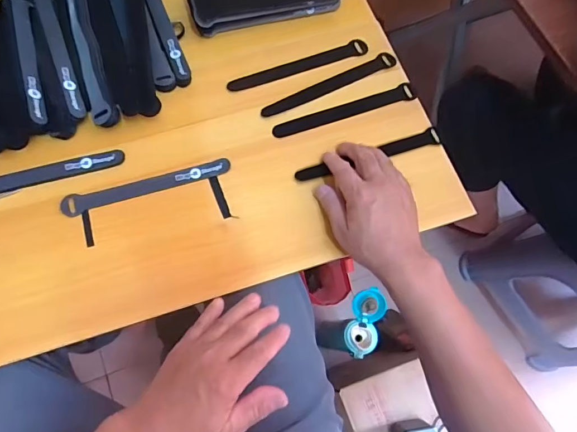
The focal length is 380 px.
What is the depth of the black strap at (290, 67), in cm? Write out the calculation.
Edge pixels: (226, 86), (367, 45)
Physical span ~ 19.7 cm
Apparent span = sqrt((367 - 226)**2 + (86 - 45)**2) = 147 px
Depth = focal length * physical span / apparent span = 380 * 19.7 / 147 = 50.9 cm
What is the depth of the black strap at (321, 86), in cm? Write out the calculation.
Edge pixels: (260, 113), (394, 57)
Physical span ~ 19.1 cm
Apparent span = sqrt((394 - 260)**2 + (113 - 57)**2) = 145 px
Depth = focal length * physical span / apparent span = 380 * 19.1 / 145 = 50.1 cm
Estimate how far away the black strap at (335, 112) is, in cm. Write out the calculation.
Edge pixels: (272, 130), (412, 90)
Physical span ~ 18.9 cm
Apparent span = sqrt((412 - 272)**2 + (130 - 90)**2) = 146 px
Depth = focal length * physical span / apparent span = 380 * 18.9 / 146 = 49.2 cm
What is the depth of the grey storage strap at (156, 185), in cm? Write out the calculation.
Edge pixels: (60, 209), (229, 162)
Physical span ~ 21.0 cm
Apparent span = sqrt((229 - 60)**2 + (209 - 162)**2) = 175 px
Depth = focal length * physical span / apparent span = 380 * 21.0 / 175 = 45.6 cm
